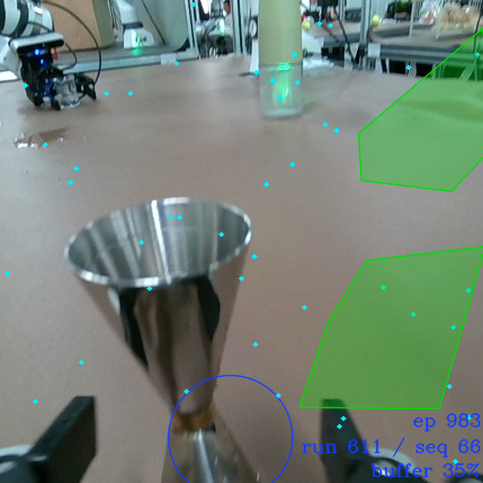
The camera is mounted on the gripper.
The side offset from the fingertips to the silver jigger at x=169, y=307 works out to 0.5 cm left.
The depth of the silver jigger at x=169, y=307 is 9.8 cm.
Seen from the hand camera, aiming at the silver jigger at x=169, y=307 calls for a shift up.
